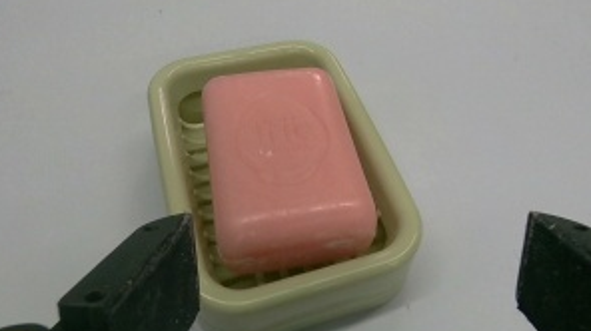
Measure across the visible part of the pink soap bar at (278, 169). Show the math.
True span ≈ 5.2 cm
Edge pixels: (211, 177), (358, 161)
Span in the image = √((358 − 211)² + (177 − 161)²) = 148 px
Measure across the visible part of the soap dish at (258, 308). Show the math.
True span ≈ 8.0 cm
Edge pixels: (180, 212), (387, 154)
Span in the image = √((387 − 180)² + (212 − 154)²) = 215 px
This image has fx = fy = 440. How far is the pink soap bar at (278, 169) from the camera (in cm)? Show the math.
Depth = focal length × true span / span in the image = 440 × 5.2 / 148 = 15.5 cm
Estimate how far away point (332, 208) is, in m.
0.14
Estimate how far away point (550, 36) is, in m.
0.26
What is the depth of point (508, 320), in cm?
16.8
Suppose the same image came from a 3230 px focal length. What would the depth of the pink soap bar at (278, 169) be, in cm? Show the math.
Depth = focal length × true span / span in the image = 3230 × 5.2 / 148 = 113.5 cm
